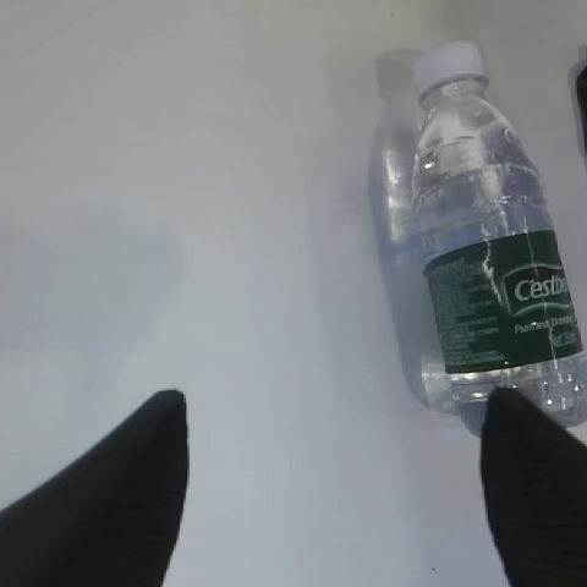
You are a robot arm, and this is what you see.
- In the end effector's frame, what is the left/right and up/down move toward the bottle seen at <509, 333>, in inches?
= right 2.9, then down 1.5
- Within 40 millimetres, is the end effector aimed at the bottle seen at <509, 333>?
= No
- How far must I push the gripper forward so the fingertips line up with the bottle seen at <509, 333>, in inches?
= 4.8
